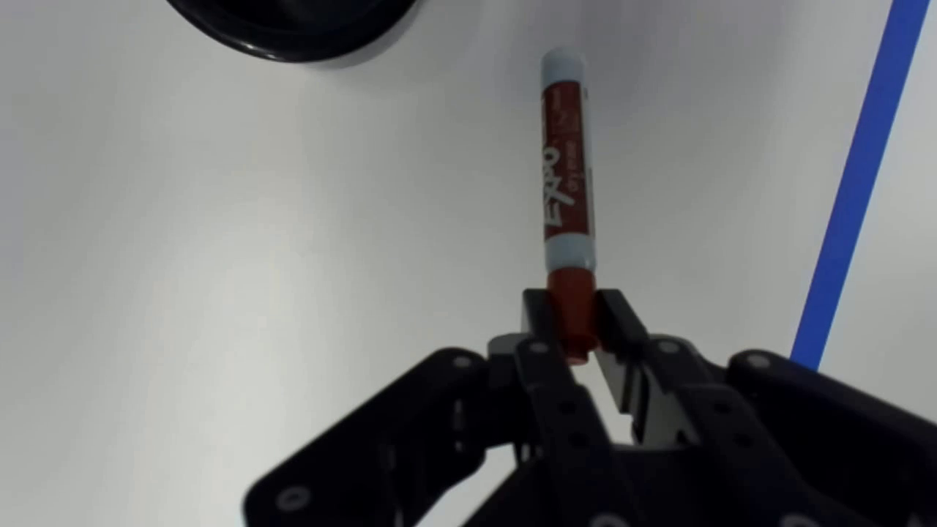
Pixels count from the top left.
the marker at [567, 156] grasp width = 0.6 inches.
